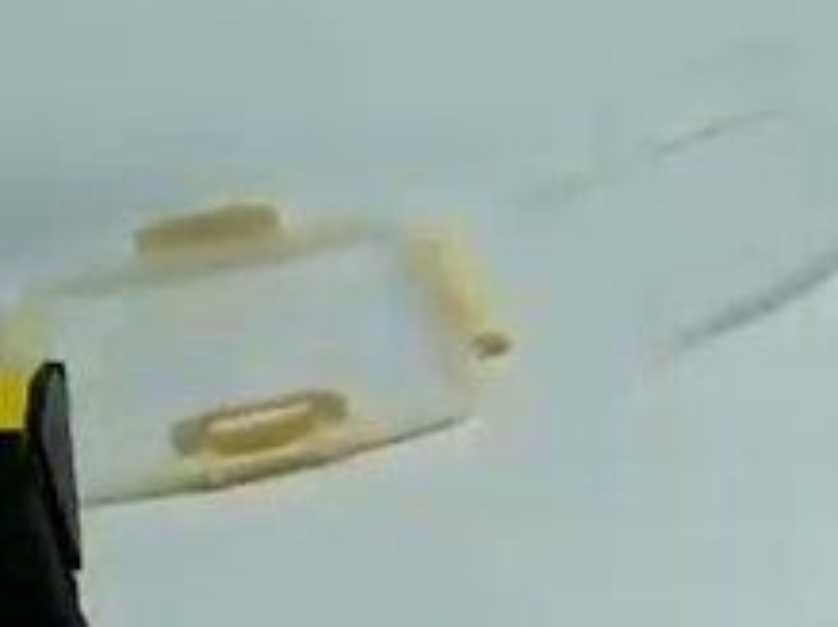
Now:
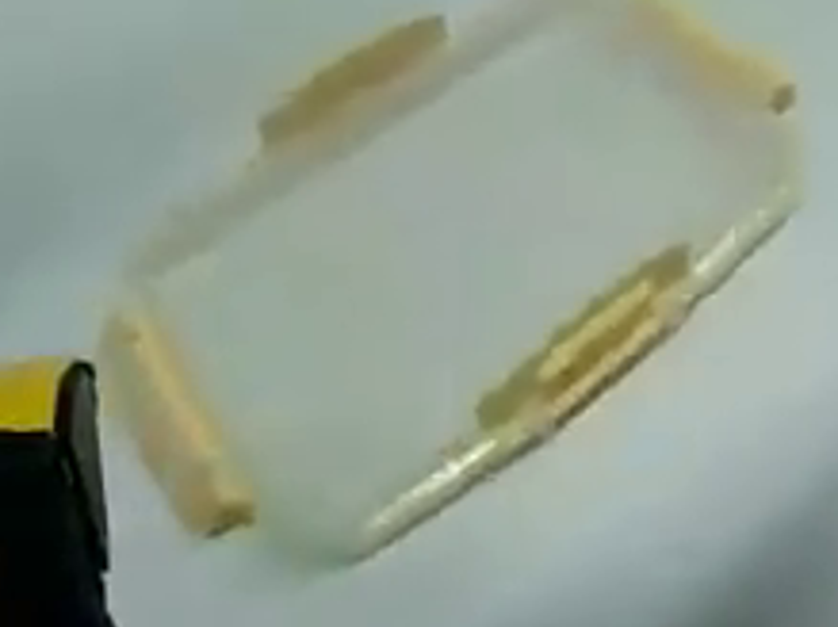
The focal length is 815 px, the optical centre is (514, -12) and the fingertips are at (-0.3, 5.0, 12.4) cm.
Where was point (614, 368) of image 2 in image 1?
[276, 463]
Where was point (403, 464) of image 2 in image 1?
[130, 461]
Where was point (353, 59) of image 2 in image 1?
[203, 216]
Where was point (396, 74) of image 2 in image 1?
[237, 238]
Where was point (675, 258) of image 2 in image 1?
[334, 401]
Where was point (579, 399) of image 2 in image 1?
[246, 472]
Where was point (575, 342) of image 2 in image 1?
[240, 421]
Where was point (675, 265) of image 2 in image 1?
[334, 408]
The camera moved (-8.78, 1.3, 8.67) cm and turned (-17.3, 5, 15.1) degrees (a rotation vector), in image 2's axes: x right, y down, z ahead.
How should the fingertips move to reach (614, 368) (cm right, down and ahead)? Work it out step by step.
Match in image 1: (276, 463)
Lens distortion: too large to triangulate
Depth ≈ 17.3 cm
Right of the camera ≈ 2.3 cm
Down from the camera ≈ 8.8 cm
Offset = (right, down, depth) − fingertips = (2.3, 8.8, 17.3) − (-0.3, 5.0, 12.4) = (2.6, 3.8, 4.9) cm
Between the fingers? no
